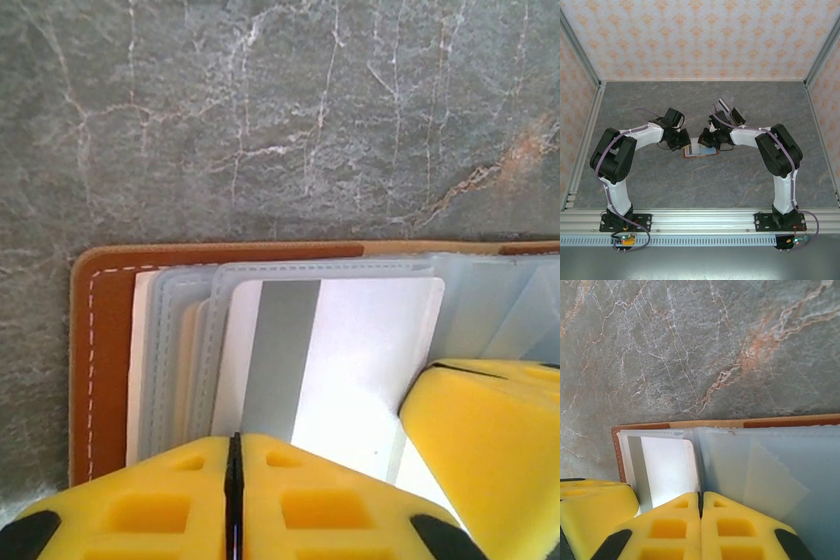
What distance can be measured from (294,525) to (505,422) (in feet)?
0.161

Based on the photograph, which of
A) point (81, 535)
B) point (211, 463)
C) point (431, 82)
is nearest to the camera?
point (81, 535)

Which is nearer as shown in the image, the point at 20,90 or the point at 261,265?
the point at 20,90

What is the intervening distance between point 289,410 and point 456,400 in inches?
1.38

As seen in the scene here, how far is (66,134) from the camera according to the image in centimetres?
6.9

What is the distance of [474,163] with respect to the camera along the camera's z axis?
12.1 cm

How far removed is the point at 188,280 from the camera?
84 mm

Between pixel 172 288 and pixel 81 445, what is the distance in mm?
32

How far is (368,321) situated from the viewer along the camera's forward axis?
10.7 cm

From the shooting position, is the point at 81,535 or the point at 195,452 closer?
the point at 81,535

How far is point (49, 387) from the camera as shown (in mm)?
81

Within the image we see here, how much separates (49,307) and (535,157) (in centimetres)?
12.0

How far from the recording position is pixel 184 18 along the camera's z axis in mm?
73

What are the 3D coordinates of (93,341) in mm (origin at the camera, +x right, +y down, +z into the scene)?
(-30, 10, 80)

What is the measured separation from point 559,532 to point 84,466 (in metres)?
0.082

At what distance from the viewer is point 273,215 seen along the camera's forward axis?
0.309 ft

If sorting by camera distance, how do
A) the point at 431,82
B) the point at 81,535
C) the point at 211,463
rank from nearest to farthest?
the point at 81,535, the point at 211,463, the point at 431,82

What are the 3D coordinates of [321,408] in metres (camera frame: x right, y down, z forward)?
(0.008, 0.027, 0.109)

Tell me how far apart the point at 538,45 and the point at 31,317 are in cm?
12.1

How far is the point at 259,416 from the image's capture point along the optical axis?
100mm

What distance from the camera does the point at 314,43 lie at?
0.087 meters

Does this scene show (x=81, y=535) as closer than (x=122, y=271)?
Yes

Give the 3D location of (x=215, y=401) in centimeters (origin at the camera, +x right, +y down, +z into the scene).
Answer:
(-1.2, 2.2, 9.4)
